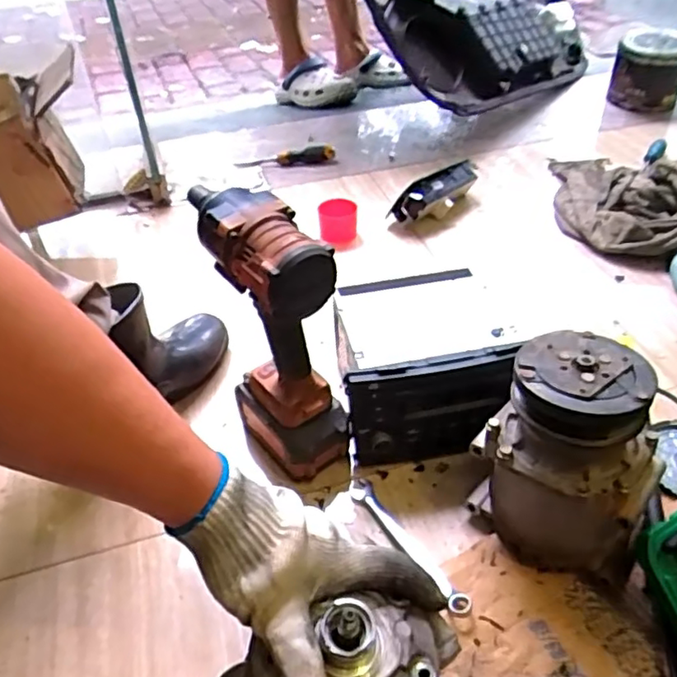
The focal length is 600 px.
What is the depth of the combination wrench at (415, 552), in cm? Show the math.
Opposite edges: (351, 482), (468, 615)
Real size across the view: about 16.8 cm
Size in pixels = sqrt((468 - 351)^2 + (615 - 482)^2) = 177 px
Depth = focal length * real size / size in pixels = 600 * 16.8 / 177 = 56.9 cm
